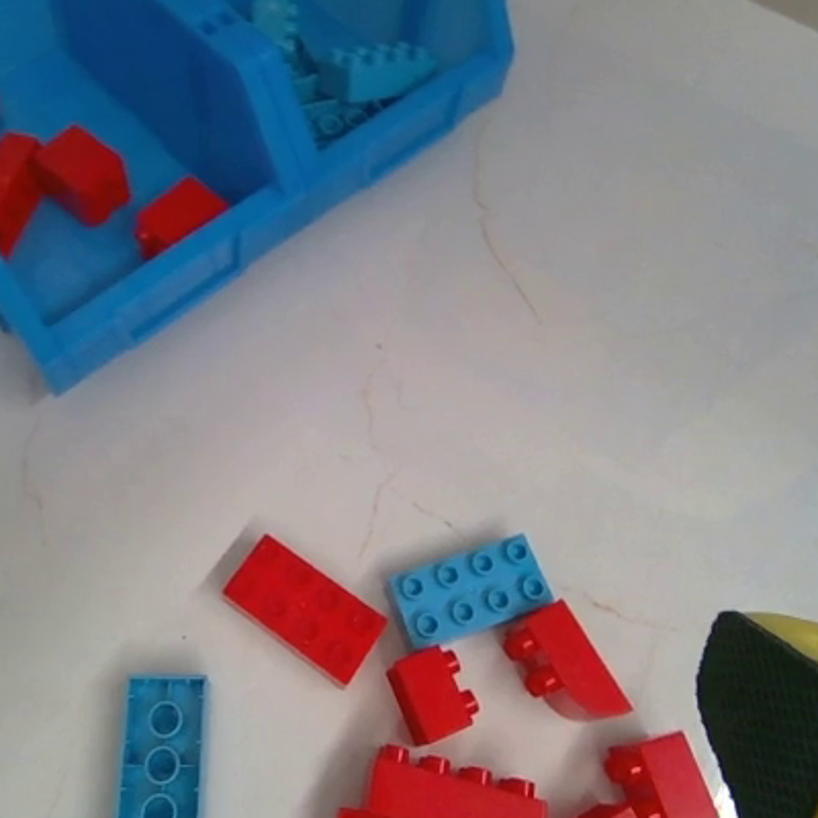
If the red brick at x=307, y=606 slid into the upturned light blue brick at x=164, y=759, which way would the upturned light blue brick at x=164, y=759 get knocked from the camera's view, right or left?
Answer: left
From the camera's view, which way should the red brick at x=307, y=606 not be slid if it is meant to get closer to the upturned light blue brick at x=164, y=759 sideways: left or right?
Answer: right
